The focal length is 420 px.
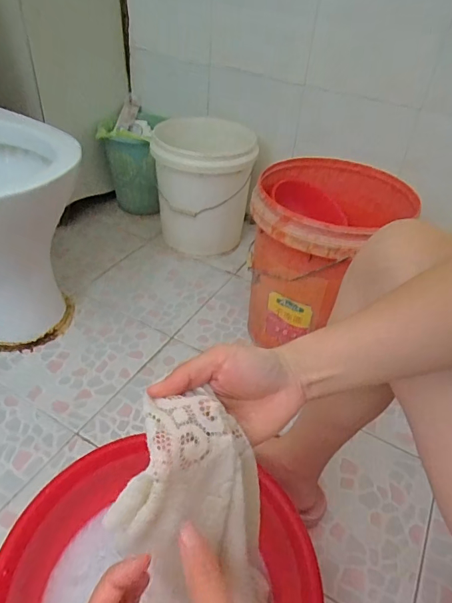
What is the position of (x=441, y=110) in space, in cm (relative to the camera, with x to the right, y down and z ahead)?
(50.3, -44.6, 97.6)

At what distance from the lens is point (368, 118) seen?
1.07 meters

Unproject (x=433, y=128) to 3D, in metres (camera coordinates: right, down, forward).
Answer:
(0.500, -0.418, 1.008)

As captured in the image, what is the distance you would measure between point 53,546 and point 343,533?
1.399 ft

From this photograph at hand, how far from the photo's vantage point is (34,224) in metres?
0.75

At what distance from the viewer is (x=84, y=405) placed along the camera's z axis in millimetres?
815

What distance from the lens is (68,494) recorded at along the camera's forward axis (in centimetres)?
56.1

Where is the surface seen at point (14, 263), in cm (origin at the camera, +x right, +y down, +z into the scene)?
(-40.1, -7.3, 80.0)

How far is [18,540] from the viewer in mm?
505

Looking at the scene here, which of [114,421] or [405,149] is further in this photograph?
[405,149]

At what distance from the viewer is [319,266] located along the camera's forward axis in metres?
0.73

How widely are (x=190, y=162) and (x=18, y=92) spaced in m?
0.49

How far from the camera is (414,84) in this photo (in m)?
0.96

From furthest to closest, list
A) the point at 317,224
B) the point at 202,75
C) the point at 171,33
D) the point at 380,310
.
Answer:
the point at 202,75 → the point at 171,33 → the point at 317,224 → the point at 380,310

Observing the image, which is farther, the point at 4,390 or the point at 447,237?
the point at 4,390

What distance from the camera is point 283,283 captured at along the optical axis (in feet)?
2.60

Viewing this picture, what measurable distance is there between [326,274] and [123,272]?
1.969 feet

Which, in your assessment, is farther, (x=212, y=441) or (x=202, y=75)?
(x=202, y=75)

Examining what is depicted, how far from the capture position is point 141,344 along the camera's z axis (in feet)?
3.10

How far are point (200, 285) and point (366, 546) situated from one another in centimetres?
70.4

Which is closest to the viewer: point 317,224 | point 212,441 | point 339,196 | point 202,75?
point 212,441

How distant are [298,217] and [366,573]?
549 mm

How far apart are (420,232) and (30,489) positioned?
0.68 meters
